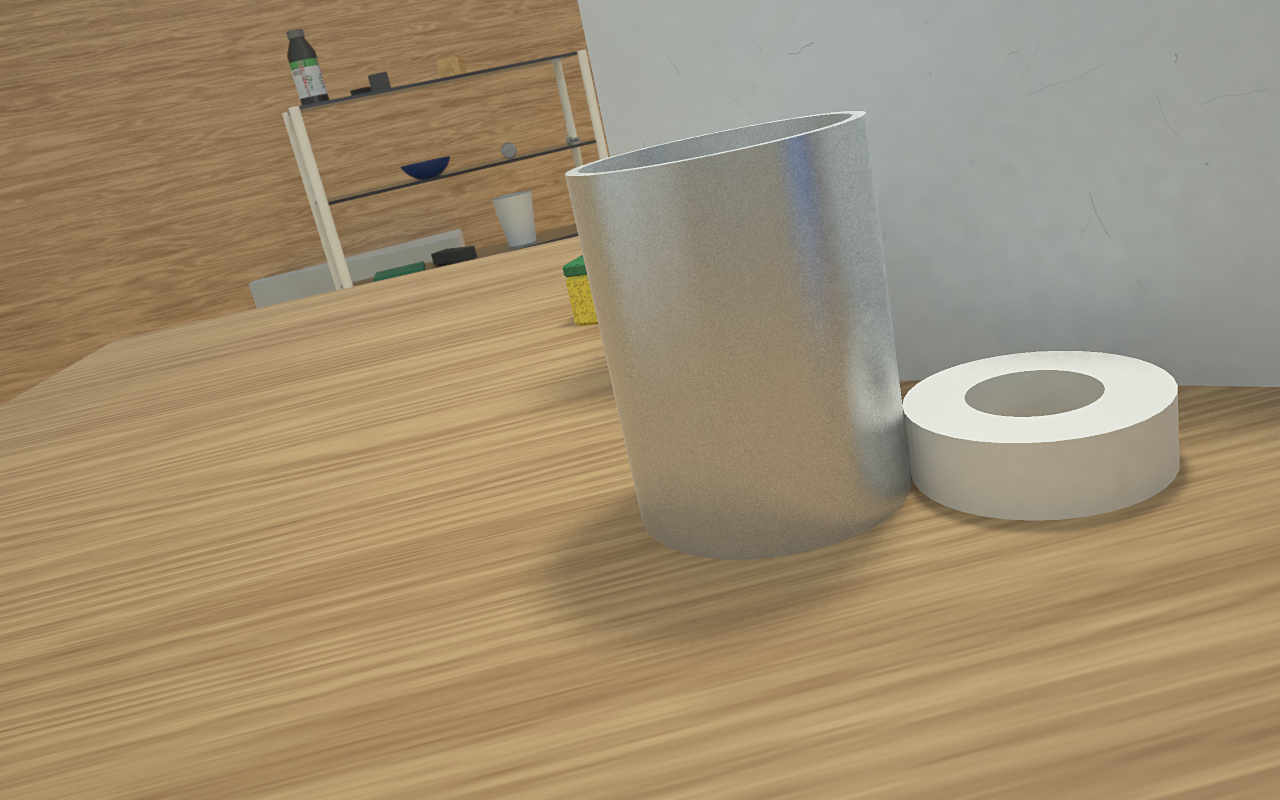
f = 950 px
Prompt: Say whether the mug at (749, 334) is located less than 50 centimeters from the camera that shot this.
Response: Yep

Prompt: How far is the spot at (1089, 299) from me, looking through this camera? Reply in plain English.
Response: The spot at (1089, 299) appears at a camera distance of 27.3 centimeters.

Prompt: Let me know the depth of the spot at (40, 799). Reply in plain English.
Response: The distance from the camera to the spot at (40, 799) is 19.0 centimeters.

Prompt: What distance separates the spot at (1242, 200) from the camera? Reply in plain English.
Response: Looking through the camera, the spot at (1242, 200) is about 24.3 centimeters away.

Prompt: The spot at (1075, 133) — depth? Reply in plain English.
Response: Along the camera's viewing axis, the spot at (1075, 133) is 25.9 centimeters out.

